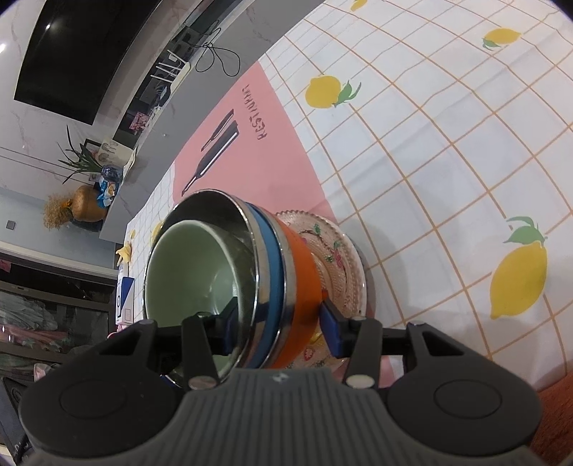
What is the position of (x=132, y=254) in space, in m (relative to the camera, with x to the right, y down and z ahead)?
(-0.411, 0.037, 0.657)

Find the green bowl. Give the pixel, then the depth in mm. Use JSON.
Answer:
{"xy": [189, 265], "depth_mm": 169}

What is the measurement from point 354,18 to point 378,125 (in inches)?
8.38

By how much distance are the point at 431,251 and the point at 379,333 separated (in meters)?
0.111

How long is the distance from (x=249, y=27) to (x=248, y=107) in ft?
3.524

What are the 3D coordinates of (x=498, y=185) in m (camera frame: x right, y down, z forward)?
(0.148, -0.038, 0.136)

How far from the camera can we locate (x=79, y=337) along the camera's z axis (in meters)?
1.941

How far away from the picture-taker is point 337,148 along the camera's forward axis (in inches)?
9.68

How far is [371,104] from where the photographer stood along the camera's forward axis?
22.7 centimetres

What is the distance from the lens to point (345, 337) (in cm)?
9.5

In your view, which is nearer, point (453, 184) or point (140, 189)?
point (453, 184)

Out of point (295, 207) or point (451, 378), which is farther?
point (295, 207)

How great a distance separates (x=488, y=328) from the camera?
124 mm

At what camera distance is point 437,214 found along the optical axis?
168 millimetres

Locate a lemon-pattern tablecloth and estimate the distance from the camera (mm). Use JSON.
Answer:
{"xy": [447, 143], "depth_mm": 168}

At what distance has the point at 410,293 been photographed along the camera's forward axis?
0.557ft

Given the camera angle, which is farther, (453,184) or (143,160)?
(143,160)

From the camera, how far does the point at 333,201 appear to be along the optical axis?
0.776 ft

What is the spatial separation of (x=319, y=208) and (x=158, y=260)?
0.149 metres

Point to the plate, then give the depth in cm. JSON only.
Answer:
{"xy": [336, 251], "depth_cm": 19.1}
